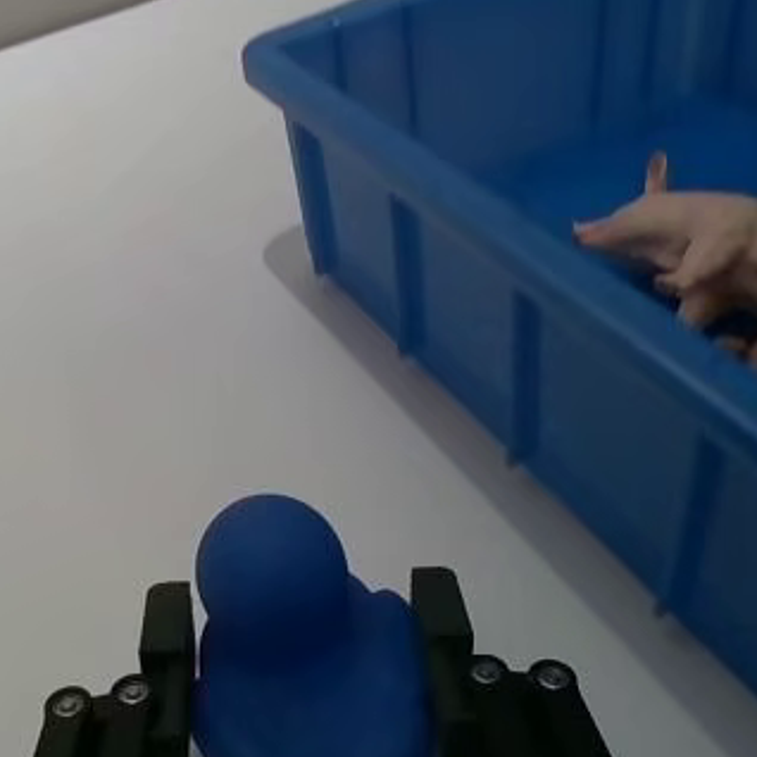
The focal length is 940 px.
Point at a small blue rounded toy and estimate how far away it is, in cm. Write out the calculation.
Position in the image: (296, 655)
Edges: (198, 649), (424, 649)
Size in pixels = 424 - 198 = 226 px
Physical size: about 3.9 cm
Distance = focal length * physical size / size in pixels = 940 * 3.9 / 226 = 16.2 cm
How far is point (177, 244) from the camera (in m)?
0.301
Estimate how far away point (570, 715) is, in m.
0.145
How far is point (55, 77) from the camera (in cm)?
41.6
